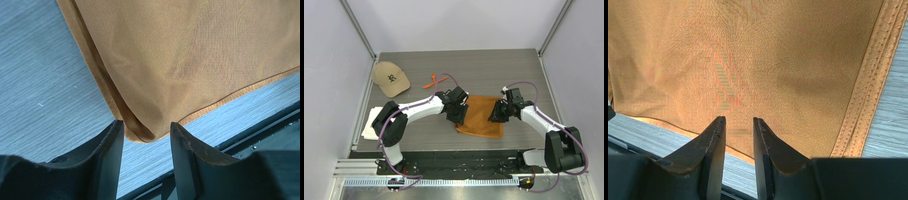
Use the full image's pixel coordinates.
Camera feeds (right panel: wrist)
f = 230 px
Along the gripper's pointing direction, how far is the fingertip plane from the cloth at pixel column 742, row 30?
2.2 in
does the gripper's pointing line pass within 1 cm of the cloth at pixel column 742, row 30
no
